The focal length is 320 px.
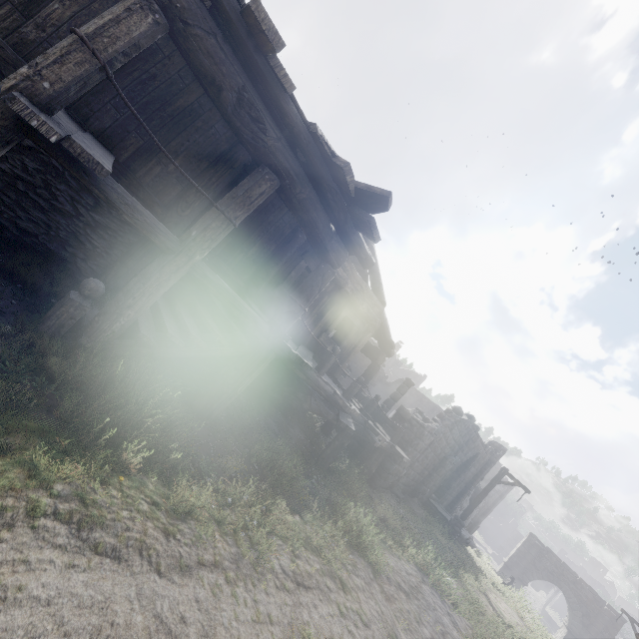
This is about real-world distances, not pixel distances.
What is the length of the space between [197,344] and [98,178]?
2.79 metres

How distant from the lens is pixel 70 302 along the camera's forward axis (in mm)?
4336

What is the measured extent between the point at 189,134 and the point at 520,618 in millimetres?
21417

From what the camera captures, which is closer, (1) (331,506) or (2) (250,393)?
(1) (331,506)

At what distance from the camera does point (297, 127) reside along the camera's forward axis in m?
4.84

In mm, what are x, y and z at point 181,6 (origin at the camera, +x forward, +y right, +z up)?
(3717, -1609, 3641)

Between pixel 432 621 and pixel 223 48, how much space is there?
1038cm

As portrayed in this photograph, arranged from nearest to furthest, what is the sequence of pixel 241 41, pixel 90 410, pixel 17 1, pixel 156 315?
1. pixel 90 410
2. pixel 241 41
3. pixel 17 1
4. pixel 156 315

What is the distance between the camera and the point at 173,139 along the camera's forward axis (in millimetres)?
6047

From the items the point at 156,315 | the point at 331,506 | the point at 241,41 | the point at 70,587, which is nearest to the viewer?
the point at 70,587

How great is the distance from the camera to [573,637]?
2619 cm

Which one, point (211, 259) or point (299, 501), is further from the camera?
point (211, 259)

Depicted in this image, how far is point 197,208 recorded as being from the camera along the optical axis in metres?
6.63

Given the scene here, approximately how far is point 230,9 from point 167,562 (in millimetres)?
6046

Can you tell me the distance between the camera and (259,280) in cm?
811

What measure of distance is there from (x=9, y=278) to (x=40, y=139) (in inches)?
91.0

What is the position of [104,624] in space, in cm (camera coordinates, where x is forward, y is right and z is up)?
(219, -148, -209)

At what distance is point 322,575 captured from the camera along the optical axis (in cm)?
470

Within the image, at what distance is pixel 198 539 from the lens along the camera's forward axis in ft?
11.3

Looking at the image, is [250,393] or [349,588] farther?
[250,393]

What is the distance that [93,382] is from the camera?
4051 mm

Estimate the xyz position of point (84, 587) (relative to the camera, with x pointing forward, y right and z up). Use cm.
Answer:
(227, -167, -190)

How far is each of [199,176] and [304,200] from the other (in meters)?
2.54
